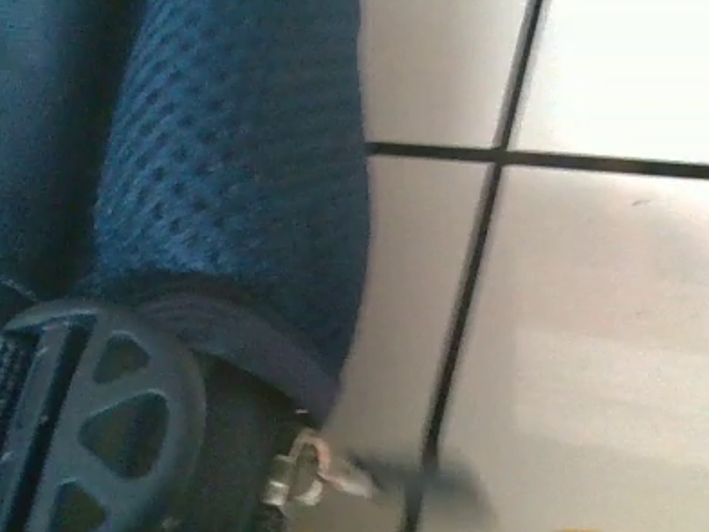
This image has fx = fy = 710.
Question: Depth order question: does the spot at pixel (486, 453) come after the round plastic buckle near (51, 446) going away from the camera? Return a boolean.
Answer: true

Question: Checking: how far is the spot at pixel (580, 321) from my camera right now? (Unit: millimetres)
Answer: 145 millimetres

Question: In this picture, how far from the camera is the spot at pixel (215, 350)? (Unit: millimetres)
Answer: 87 millimetres

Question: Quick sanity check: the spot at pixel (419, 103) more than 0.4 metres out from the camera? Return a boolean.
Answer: false

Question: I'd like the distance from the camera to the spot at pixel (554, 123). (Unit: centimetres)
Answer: 16.4 centimetres

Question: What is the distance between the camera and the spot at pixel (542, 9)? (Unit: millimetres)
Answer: 178 millimetres

